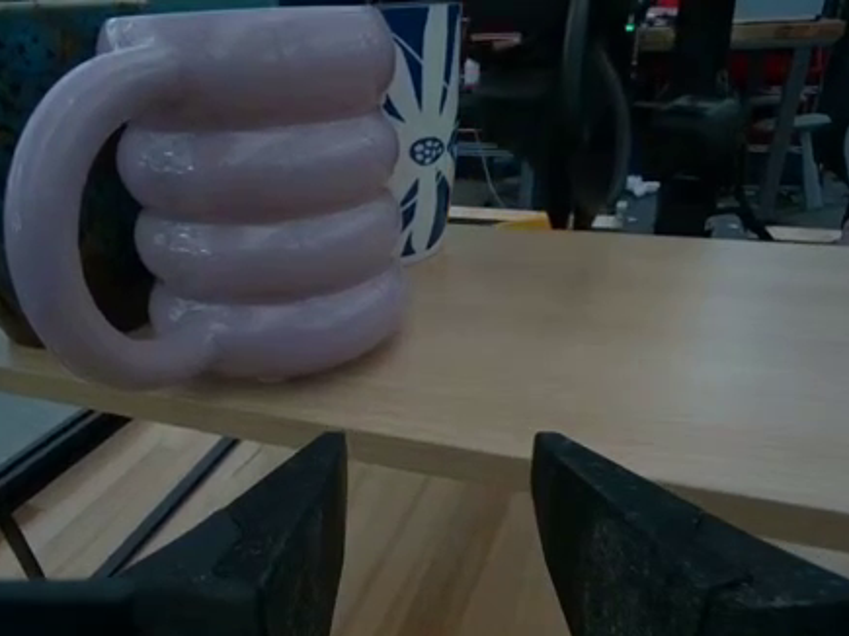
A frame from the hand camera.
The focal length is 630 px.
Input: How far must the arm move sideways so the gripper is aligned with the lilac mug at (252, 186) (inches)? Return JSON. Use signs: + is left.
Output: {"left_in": 1.9}
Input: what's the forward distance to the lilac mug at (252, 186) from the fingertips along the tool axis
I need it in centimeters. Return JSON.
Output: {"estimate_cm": 7.6}
